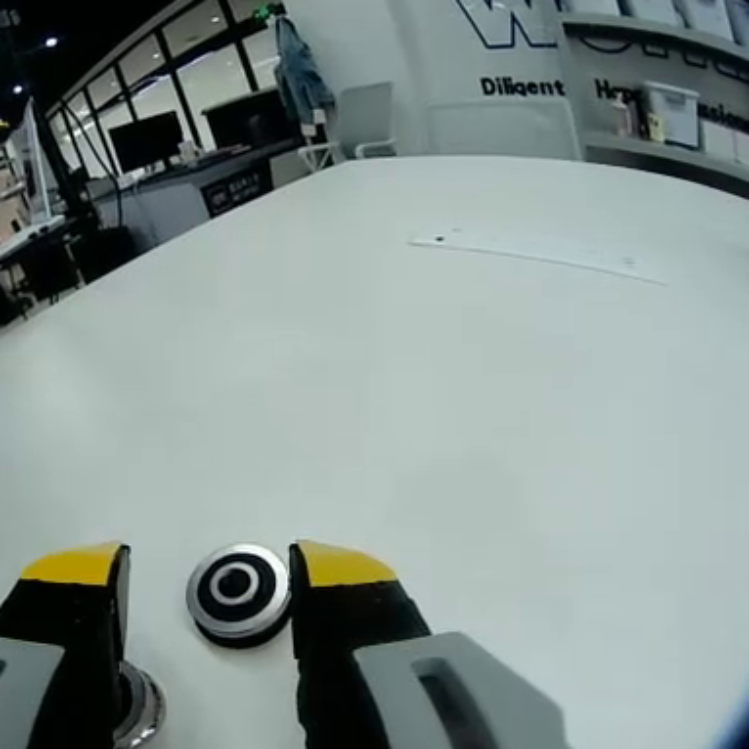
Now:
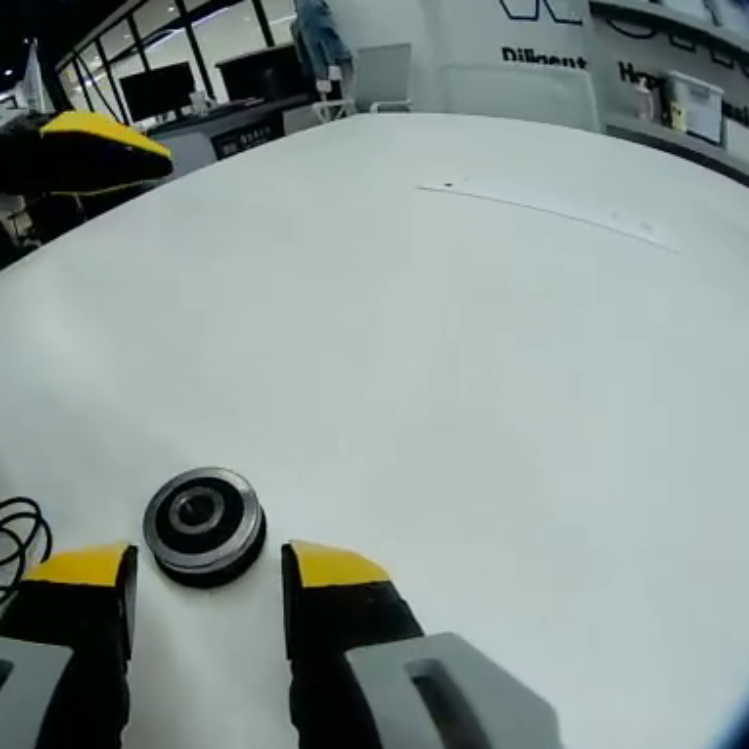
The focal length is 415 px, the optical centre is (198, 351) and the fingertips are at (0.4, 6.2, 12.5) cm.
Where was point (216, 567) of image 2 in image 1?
[251, 633]
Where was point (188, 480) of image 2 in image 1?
[227, 554]
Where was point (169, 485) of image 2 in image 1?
[209, 559]
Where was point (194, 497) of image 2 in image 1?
[233, 571]
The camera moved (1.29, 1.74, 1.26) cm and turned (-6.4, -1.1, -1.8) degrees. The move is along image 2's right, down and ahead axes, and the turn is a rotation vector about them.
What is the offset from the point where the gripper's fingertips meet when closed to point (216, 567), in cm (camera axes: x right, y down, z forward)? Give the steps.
Same point in image 1: (251, 633)
Lens distortion: too large to triangulate
Depth ≈ 11.9 cm
Right of the camera ≈ 0.6 cm
Down from the camera ≈ 6.9 cm
Offset = (right, down, depth) − fingertips = (0.6, 6.9, 11.9) − (0.4, 6.2, 12.5) = (0.2, 0.7, -0.6) cm
Would closing now pinch that exact spot? yes
